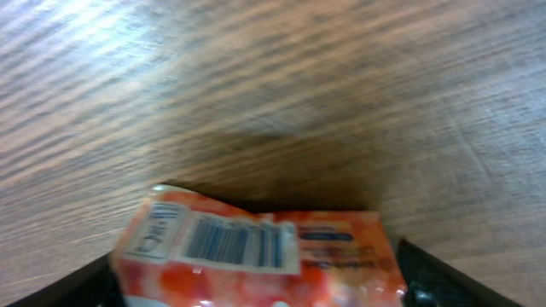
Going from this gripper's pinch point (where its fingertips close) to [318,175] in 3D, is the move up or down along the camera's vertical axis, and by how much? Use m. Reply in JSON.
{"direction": "up", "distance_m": 0.028}

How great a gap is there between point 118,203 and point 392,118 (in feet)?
0.30

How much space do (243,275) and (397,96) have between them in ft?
0.19

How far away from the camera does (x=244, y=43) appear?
64mm

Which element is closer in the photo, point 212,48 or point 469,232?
point 212,48

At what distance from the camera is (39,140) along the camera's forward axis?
85 mm

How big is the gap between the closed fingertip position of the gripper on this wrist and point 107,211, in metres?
0.06

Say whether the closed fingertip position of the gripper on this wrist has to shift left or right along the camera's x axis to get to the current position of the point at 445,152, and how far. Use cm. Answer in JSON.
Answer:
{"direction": "right", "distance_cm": 4.7}

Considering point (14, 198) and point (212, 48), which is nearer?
point (212, 48)

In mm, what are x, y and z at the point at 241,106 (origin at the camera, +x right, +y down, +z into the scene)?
(-8, -12, 72)

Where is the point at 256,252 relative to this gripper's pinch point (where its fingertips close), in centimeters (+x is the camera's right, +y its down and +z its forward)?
(-0.3, -0.9, -2.5)

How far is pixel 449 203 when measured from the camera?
8.2cm

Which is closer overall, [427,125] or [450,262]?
[427,125]

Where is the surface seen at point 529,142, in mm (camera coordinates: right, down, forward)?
(66, -3, 70)

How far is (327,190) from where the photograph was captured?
8.4 cm

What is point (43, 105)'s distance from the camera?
0.08 meters

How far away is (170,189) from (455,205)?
0.09 meters

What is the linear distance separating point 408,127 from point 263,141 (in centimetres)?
3.8

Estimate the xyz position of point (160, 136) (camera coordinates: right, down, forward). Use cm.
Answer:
(-3.2, -0.5, 8.0)

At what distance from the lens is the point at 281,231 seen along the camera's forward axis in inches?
3.01

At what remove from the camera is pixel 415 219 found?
87 mm

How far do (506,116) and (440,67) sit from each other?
0.072 feet

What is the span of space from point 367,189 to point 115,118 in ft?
0.25

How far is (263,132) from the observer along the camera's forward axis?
76mm

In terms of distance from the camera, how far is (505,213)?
82mm
